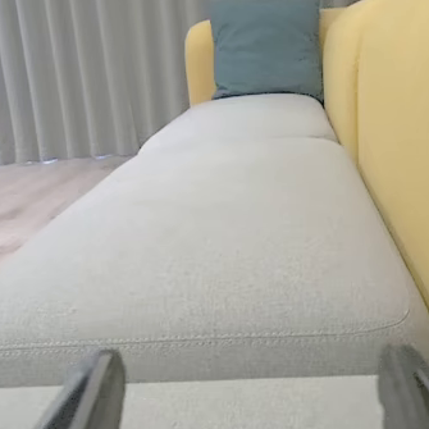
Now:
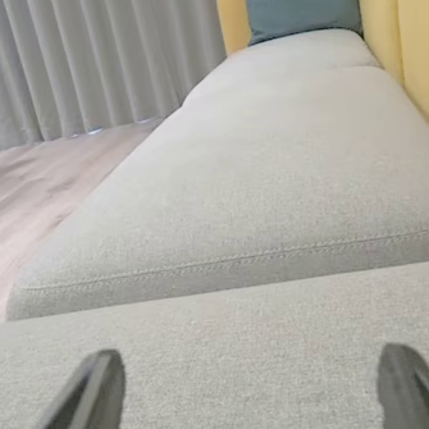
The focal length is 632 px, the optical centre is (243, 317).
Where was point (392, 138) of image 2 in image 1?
[339, 225]
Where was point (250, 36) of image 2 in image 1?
[214, 90]
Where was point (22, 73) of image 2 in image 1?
out of view
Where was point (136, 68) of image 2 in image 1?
[99, 104]
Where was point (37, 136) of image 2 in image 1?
out of view
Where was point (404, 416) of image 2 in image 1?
on the gripper
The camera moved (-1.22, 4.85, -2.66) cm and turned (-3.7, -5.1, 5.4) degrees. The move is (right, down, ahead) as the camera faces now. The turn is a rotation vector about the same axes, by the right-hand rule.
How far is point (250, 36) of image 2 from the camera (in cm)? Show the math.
Match in image 1: (214, 90)
Lens distortion: small
Without the rotation = (214, 90) rotated by (3.7, 5.1, -5.4) degrees = (246, 44)
Disparity in y = 44 - 36 = 8 px, too small to triangulate
Depth by eye ~ 274.7 cm
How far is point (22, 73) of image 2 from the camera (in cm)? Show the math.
Match in image 1: out of view, so can't triangulate
Depth by eye ~ 370.4 cm
